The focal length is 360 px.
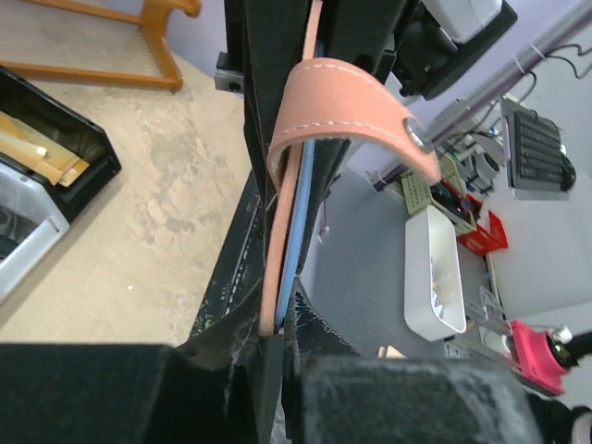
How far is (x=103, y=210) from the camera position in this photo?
0.504 meters

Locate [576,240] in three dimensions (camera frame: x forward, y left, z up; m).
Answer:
(2.633, -2.045, -0.117)

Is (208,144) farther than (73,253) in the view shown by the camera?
Yes

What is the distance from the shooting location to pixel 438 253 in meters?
0.908

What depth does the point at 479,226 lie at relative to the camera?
2.991 meters

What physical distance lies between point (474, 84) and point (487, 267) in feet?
8.911

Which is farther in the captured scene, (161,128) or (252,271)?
(161,128)

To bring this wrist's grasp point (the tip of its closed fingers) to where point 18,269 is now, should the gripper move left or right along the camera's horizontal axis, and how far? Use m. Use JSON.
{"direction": "left", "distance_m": 0.292}

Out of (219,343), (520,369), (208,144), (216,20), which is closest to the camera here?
(219,343)

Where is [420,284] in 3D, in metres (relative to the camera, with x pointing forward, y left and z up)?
(0.778, -0.259, -0.128)

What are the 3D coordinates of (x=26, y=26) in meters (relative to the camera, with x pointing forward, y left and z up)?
(0.582, 0.447, 0.324)

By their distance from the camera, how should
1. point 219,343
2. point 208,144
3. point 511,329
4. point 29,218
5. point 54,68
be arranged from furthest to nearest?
point 511,329, point 208,144, point 54,68, point 29,218, point 219,343

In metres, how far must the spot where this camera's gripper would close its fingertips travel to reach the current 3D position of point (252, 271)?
0.465

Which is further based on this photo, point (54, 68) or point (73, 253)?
point (54, 68)

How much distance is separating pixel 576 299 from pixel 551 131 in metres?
2.194

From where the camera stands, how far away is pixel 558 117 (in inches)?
80.86

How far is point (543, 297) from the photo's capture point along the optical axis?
104.02 inches

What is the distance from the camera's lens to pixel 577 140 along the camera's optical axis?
238.1cm

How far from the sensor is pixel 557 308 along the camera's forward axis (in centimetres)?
252.3

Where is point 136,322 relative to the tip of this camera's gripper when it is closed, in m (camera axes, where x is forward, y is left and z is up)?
(0.308, 0.201, -0.099)

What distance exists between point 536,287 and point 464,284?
1.860 ft

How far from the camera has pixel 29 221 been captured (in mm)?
428

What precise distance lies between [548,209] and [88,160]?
11.127 feet

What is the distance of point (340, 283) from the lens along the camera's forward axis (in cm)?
70.8

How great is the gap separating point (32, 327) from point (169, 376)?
1.533 feet

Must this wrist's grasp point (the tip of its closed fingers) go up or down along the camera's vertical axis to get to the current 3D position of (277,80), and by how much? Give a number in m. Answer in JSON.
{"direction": "up", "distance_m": 0.074}

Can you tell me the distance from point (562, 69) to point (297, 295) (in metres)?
2.288
